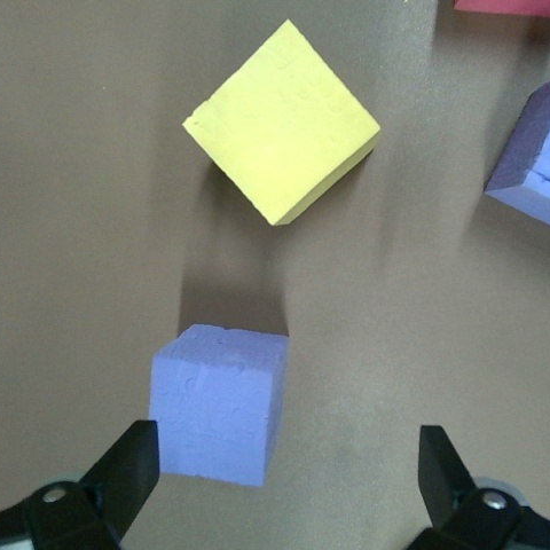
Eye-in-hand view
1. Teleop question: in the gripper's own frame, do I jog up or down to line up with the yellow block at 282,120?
up
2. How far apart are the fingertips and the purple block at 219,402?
5.7 centimetres
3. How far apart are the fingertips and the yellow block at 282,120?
13.2 centimetres
